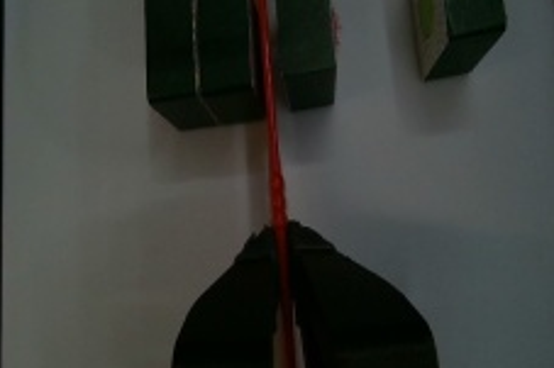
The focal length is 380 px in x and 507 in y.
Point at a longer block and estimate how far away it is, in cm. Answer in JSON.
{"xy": [308, 64], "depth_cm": 12.7}
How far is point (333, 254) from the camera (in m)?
0.104
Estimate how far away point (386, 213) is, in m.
0.155
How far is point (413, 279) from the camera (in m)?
0.151
